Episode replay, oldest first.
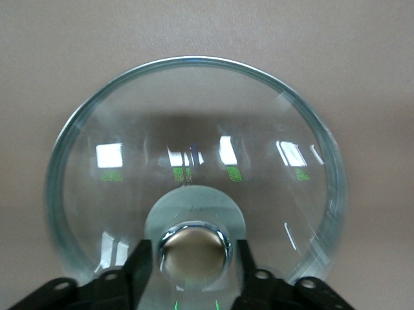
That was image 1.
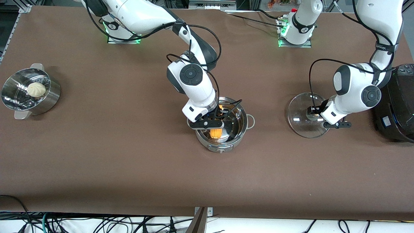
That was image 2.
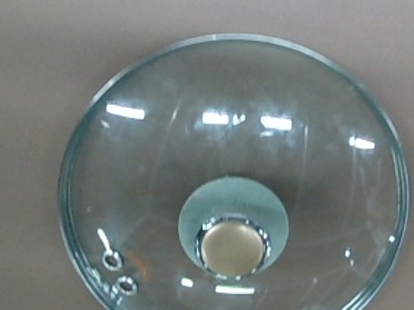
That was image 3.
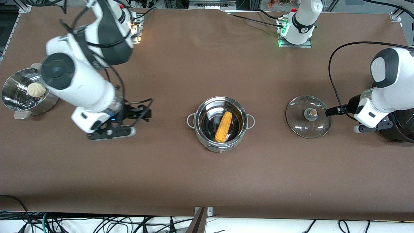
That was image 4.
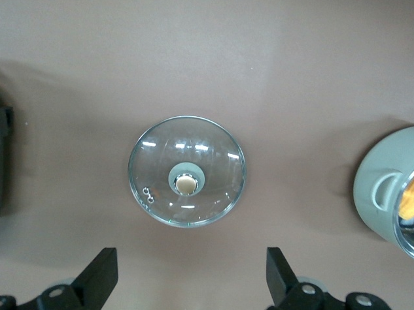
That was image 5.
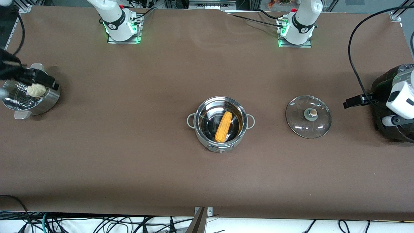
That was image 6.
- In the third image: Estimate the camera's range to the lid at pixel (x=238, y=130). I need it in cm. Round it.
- 38 cm
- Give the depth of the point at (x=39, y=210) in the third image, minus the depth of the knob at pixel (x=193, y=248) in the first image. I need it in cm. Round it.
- 27 cm
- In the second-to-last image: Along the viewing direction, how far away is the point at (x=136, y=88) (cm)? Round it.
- 48 cm
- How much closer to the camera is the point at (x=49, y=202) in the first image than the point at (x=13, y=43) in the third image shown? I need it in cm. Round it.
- 17 cm
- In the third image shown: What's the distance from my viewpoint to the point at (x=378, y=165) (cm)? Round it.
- 38 cm
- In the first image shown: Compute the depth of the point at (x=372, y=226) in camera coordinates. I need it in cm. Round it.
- 23 cm
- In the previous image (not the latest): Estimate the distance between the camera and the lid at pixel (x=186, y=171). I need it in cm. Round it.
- 48 cm
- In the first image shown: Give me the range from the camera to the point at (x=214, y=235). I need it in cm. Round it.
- 14 cm
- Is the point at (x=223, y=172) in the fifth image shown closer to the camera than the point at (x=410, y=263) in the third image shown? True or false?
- false
